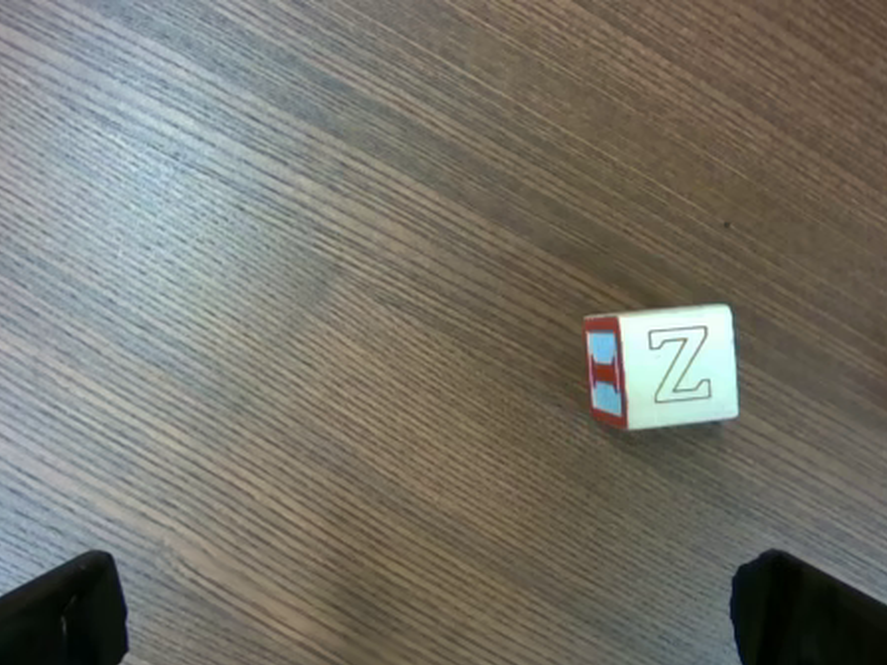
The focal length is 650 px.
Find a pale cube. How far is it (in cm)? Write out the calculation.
Location: (661, 350)
Edge pixels: (590, 374), (734, 361)
Span in the image = sqrt((734 - 590)**2 + (374 - 361)**2) = 145 px
Actual span ~ 3.7 cm
Distance = focal length * actual span / span in the image = 650 * 3.7 / 145 = 16.6 cm
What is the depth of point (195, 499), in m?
0.184
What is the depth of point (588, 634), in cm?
19.6
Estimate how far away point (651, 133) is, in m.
0.193
